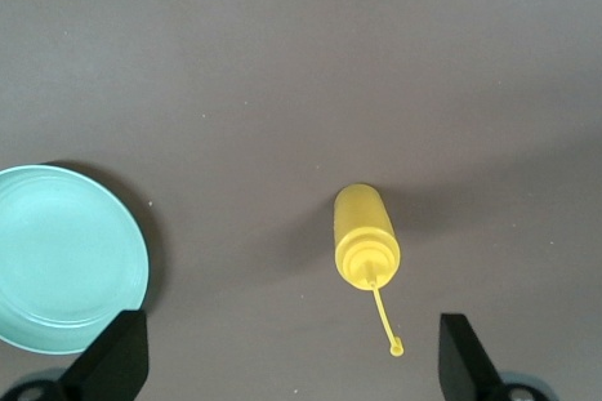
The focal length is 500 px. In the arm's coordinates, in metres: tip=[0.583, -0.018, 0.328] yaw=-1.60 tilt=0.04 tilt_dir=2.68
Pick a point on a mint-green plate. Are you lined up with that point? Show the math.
Mint-green plate: at (48, 250)
Where the gripper would land: (321, 152)
Offset right in the picture: about -0.281 m
Offset up in the picture: about -0.099 m
Picture right, in the arm's axes = (cos(yaw), sin(yaw)) = (cos(-1.60), sin(-1.60)) = (-0.029, -1.000)
Picture up, in the arm's axes = (-sin(yaw), cos(yaw)) = (1.000, -0.029)
Move = offset right * picture right + offset up * picture up = -0.281 * (-0.029, -1.000) + (-0.099) * (1.000, -0.029) = (-0.091, 0.284) m
New position = tip + move = (0.583, -0.018) + (-0.091, 0.284) = (0.492, 0.266) m
Distance to move = sqrt((-0.091)^2 + 0.284^2) = 0.298 m
Lined up (within 0.02 m)? 0.298 >= 0.02, so no
